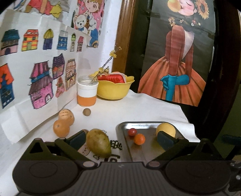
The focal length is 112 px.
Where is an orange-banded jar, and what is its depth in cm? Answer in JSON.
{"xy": [87, 91], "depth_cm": 39.5}
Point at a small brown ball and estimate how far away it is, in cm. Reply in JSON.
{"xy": [86, 111], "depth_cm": 36.7}
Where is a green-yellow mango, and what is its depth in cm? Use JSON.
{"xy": [98, 142], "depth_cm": 21.9}
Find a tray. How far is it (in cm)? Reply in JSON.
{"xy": [120, 128], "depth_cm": 32.4}
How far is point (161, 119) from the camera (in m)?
0.433
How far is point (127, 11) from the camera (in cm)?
47.0
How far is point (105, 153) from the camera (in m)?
0.218
